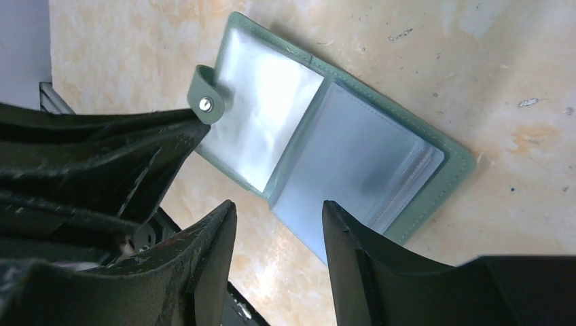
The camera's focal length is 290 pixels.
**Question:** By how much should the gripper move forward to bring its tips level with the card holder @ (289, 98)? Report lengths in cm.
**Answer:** approximately 6 cm

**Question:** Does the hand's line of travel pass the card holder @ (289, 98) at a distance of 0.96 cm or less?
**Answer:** no

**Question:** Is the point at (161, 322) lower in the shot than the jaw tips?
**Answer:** yes

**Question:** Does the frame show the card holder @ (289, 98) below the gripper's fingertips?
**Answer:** no

